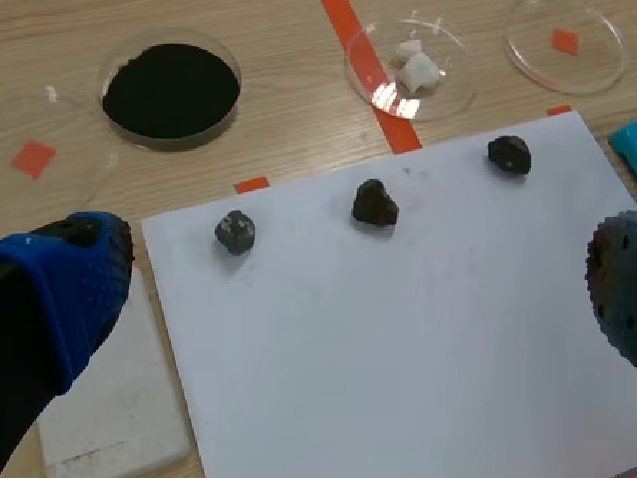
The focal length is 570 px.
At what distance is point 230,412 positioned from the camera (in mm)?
276

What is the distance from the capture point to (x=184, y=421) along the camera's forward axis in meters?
0.271

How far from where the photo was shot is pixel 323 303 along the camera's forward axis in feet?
1.007

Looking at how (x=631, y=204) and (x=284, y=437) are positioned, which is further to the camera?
(x=631, y=204)

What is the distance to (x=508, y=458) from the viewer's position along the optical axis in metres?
0.281

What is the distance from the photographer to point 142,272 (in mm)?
304

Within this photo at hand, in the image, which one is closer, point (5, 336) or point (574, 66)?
point (5, 336)

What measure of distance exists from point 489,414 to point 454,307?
59 millimetres

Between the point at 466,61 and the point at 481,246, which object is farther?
the point at 466,61

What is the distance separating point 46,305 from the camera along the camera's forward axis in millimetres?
86

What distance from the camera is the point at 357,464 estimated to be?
272 millimetres

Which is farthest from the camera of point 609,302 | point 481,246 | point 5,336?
point 481,246

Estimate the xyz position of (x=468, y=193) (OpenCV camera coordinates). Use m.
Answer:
(0.092, -0.028, 0.349)

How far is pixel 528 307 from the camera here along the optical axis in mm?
319

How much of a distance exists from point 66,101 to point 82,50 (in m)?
0.042

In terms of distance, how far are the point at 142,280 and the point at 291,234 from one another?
3.37 inches

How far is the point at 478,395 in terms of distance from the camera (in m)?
0.294

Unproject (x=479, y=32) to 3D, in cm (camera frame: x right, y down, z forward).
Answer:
(11.8, -15.1, 41.4)

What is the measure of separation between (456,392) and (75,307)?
0.785 feet

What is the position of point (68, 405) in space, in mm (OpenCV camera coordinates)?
(-117, 78, 261)

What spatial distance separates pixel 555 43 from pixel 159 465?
1.265 ft

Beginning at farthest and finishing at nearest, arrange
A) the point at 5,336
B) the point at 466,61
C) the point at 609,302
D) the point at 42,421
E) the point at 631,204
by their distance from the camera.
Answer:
the point at 466,61 → the point at 631,204 → the point at 42,421 → the point at 609,302 → the point at 5,336

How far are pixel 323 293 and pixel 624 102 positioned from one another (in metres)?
0.264
